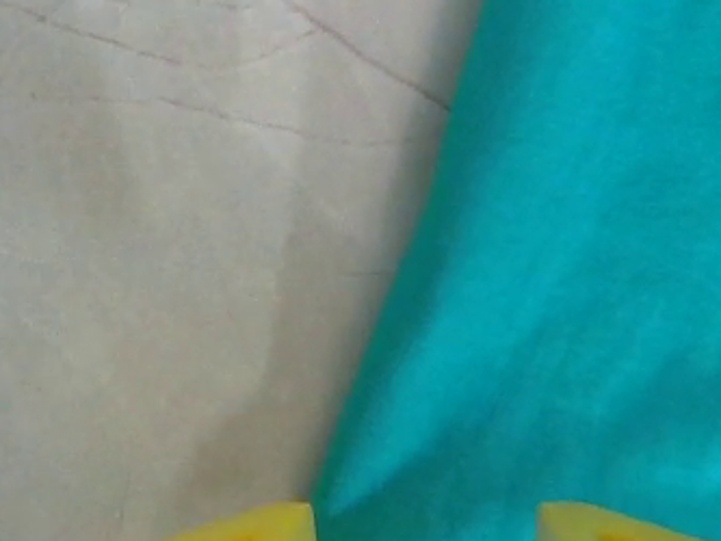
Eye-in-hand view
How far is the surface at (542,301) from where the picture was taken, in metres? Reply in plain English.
The surface at (542,301) has a depth from the camera of 0.109 metres.
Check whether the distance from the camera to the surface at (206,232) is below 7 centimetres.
no
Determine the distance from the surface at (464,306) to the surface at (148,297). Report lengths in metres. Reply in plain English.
The distance separating the surface at (464,306) and the surface at (148,297) is roughly 0.037 metres.
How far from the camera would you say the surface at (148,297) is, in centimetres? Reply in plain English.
Measured from the camera, the surface at (148,297) is 9.8 centimetres away.
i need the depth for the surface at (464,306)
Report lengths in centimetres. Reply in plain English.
In this image, the depth of the surface at (464,306) is roughly 10.5 centimetres.
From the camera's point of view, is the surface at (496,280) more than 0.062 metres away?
yes
